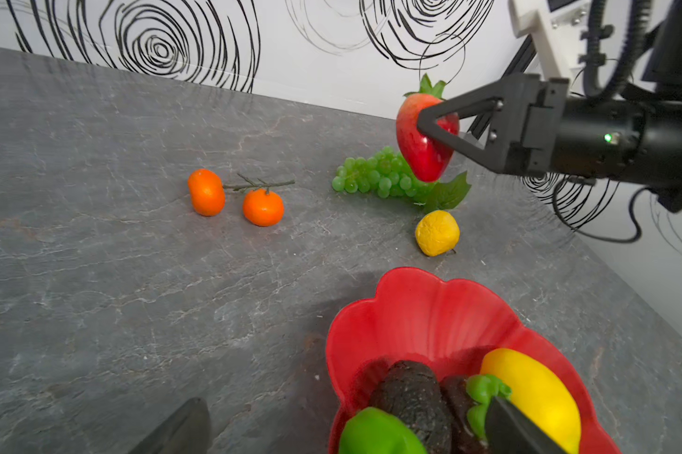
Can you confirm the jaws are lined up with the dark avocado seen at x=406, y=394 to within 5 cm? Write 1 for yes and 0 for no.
0
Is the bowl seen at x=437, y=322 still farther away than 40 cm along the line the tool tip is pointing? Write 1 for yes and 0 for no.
0
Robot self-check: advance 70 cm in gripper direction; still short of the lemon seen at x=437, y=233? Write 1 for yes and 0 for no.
0
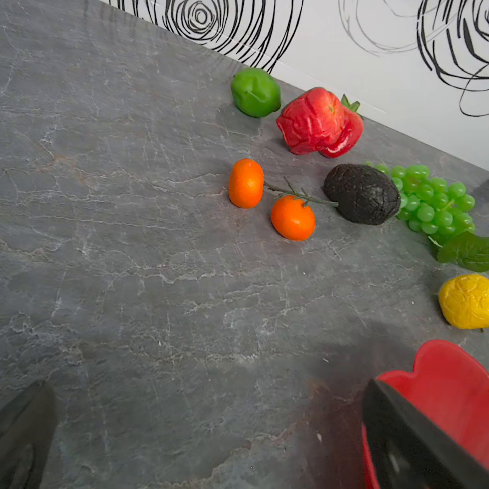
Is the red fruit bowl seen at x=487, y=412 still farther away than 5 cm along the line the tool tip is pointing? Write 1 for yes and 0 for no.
1
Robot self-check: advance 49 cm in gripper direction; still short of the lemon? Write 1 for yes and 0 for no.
0
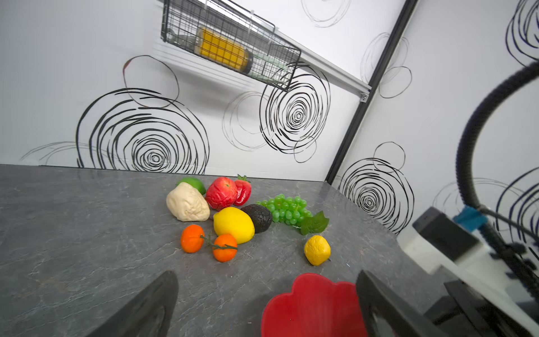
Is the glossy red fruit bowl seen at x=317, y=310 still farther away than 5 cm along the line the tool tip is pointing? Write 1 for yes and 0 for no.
1
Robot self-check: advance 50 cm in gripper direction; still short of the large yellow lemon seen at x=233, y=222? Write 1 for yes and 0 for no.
0
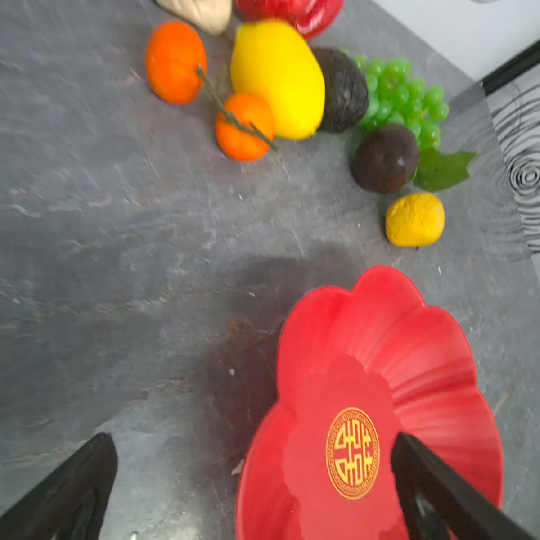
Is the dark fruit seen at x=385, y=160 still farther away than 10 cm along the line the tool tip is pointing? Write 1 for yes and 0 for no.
1
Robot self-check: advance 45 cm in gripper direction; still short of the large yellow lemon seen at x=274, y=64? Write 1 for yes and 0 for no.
0
